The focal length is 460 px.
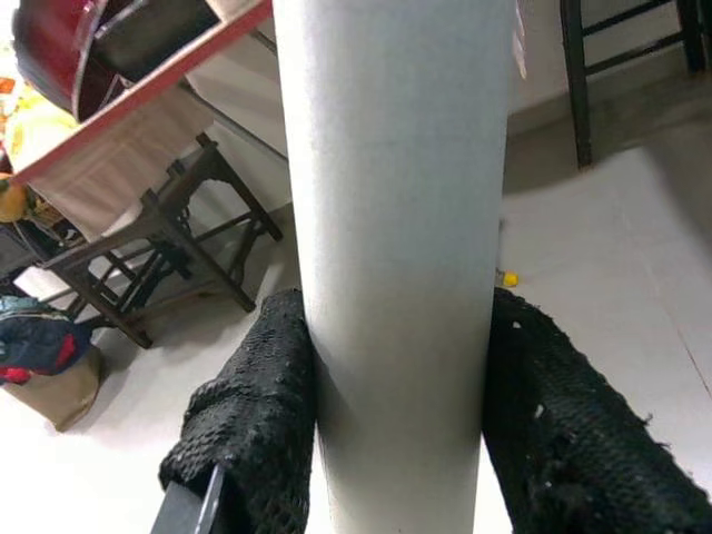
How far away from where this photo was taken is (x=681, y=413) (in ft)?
2.253

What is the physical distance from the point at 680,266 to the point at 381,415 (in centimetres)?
97.4

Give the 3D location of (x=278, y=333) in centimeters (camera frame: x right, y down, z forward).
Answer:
(-1.4, 1.1, 7.7)

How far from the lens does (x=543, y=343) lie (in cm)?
6.9

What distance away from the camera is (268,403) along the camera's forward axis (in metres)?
0.062

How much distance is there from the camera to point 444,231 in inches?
2.44

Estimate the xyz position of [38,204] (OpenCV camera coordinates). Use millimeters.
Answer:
(-851, -168, 1193)

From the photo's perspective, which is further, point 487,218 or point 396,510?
point 396,510

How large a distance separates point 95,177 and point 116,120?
312 mm

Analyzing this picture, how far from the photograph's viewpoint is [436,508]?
89 mm

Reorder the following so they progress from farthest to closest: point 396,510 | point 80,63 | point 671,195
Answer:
point 671,195 > point 80,63 > point 396,510

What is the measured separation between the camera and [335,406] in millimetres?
79

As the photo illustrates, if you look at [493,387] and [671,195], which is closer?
[493,387]

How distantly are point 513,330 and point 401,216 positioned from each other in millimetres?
29

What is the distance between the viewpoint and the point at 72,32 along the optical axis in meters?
0.689

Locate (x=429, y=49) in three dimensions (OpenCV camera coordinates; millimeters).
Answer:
(8, -26, 55)

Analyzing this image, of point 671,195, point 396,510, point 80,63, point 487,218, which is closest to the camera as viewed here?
point 487,218

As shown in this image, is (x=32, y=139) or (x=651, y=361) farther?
(x=32, y=139)

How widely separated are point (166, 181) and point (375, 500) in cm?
131.4

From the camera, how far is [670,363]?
745mm

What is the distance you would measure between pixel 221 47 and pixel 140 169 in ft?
1.841

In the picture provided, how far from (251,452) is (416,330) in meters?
0.028

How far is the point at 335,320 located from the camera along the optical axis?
0.071 m
